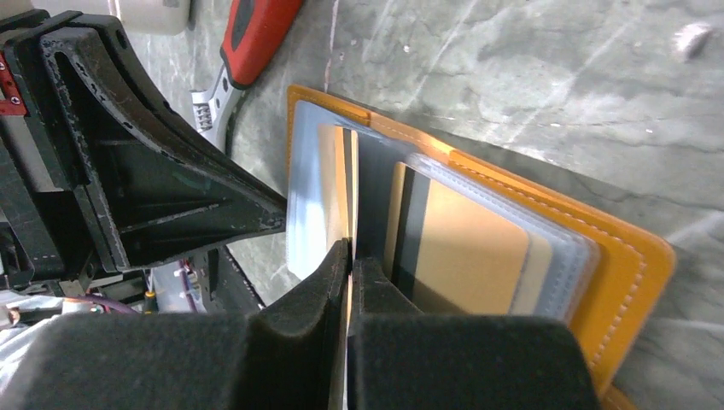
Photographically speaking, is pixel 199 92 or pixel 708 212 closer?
pixel 708 212

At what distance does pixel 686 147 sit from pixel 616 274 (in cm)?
2.9

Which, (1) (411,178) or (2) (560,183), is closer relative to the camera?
(2) (560,183)

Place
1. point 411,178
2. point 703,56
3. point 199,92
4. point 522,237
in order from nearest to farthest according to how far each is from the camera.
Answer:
point 703,56 < point 522,237 < point 411,178 < point 199,92

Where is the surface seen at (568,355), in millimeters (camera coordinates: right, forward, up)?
(17, 31, -13)

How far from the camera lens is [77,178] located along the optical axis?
135 millimetres

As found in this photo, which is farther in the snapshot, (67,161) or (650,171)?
(67,161)

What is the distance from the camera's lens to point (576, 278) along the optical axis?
83 mm

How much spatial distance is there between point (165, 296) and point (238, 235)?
0.596 meters

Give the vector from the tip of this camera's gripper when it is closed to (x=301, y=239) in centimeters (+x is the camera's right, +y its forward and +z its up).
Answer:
(-2.7, 3.4, 0.1)

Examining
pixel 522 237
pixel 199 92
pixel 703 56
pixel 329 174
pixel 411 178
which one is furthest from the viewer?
pixel 199 92

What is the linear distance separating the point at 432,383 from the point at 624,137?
77 mm

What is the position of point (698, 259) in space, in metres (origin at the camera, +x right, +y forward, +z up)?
(0.067, 0.074, -0.011)

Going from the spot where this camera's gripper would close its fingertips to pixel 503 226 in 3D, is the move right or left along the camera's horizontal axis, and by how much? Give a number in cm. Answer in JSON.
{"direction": "right", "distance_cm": 4.0}

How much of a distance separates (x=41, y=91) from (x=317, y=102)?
0.308 ft

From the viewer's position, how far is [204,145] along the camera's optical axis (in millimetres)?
173

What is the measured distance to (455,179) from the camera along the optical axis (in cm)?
10.6

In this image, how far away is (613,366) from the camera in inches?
3.38

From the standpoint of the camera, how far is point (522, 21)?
0.092m

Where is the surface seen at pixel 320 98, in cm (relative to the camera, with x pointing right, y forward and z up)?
(-2.1, 16.2, 4.6)

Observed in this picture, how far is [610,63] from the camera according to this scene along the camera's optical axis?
79 mm

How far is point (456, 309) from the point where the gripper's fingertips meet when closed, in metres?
0.051

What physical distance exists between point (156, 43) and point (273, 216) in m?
0.305

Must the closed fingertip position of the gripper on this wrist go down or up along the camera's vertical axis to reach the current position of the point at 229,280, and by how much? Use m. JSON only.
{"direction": "down", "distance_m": 0.053}

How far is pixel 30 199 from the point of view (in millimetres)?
128

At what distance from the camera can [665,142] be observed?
0.246ft

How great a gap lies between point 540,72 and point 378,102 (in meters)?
0.061
